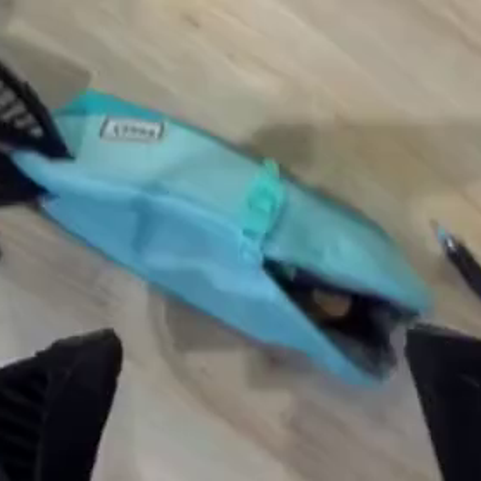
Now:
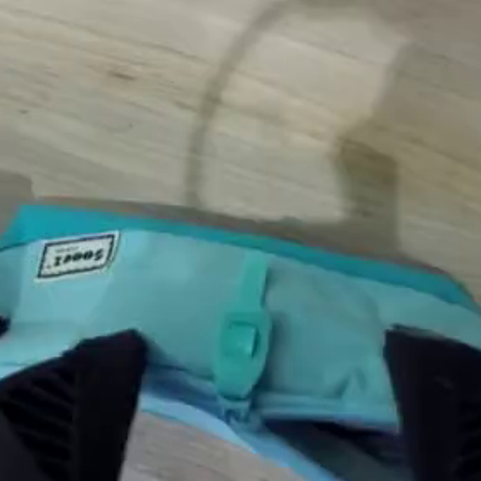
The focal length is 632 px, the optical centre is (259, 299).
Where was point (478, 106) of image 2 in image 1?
[430, 118]
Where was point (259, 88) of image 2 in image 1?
[288, 61]
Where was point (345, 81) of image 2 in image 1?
[349, 75]
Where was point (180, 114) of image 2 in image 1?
[226, 62]
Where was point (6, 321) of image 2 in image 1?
[72, 153]
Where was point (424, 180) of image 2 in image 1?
[383, 158]
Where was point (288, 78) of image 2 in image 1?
[311, 60]
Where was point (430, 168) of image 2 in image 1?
[389, 151]
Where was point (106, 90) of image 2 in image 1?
[175, 27]
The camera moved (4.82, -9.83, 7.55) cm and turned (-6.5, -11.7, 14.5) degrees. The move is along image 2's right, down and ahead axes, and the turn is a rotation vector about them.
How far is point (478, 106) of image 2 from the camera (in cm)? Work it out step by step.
Match in image 1: (430, 118)
Lens distortion: small
With the camera's turn undone = (430, 118) rotated by (6.5, 11.7, -14.5) degrees = (520, -39)
Parallax in y = -39 − 106 = -145 px
Pixels from centre = -39 − 299 = -338 px
Depth = (focal length × move down − pixels from centre × move ahead) / parallax = (632 × (-9.83) − (-338) × 7.55) / (-145) = (-6212.56 − (-2551.9)) / (-145) = -3660.66 / (-145) = 25.2 cm
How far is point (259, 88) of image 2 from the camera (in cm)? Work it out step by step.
Match in image 1: (288, 61)
Lens distortion: small
With the camera's turn undone = (288, 61) rotated by (6.5, 11.7, -14.5) degrees = (348, -47)
Parallax in y = -47 − 88 = -135 px
Pixels from centre = -47 − 299 = -346 px
Depth = (focal length × move down − pixels from centre × move ahead) / parallax = (632 × (-9.83) − (-346) × 7.55) / (-135) = (-6212.56 − (-2612.3)) / (-135) = -3600.26 / (-135) = 26.7 cm
